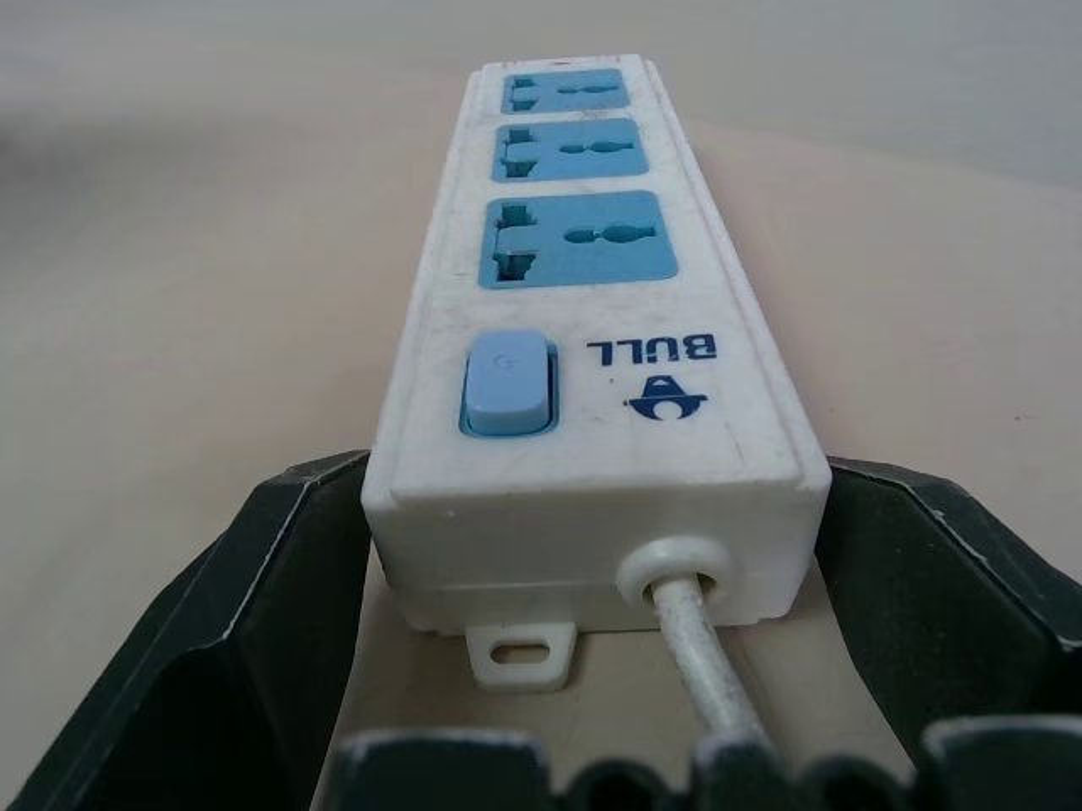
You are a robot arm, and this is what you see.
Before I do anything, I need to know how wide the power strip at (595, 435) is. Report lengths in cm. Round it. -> 6 centimeters.
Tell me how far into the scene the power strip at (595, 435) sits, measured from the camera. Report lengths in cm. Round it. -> 8 centimeters.
